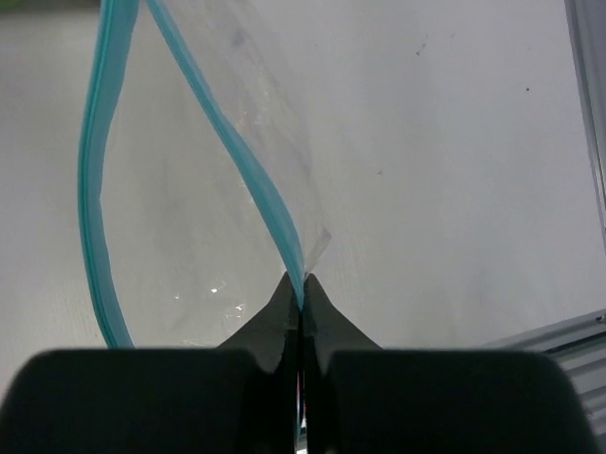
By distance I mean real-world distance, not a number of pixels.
The direct distance between point (577, 107) and point (474, 417) works out to 492 millimetres.
From the lens, point (602, 65) is about 416 millimetres away.
The depth of point (474, 417) is 31 millimetres.
In camera coordinates, point (333, 227) has a depth of 354 millimetres.
Given point (278, 350) and point (542, 317), the farther one from the lens is point (542, 317).
A string stretched from point (602, 65) to point (542, 317) would measure 278 millimetres.
Comparing how far point (243, 296) and point (577, 107) are from the camera, the farther is point (577, 107).
